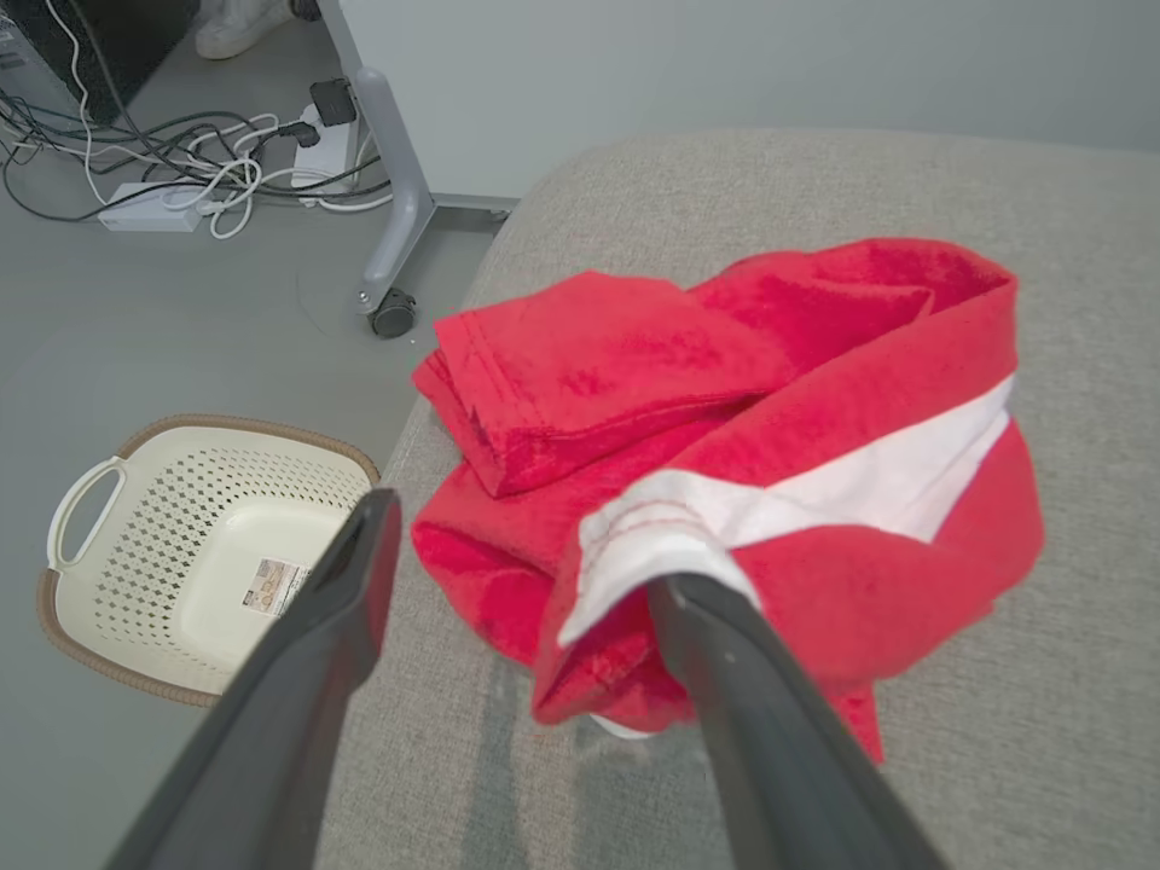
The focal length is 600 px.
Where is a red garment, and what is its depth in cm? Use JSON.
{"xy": [754, 418], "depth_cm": 14.3}
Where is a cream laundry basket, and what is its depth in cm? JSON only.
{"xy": [238, 491], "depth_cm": 59.6}
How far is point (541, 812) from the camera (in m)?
0.170
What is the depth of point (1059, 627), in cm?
16.4
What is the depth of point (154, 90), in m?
1.169
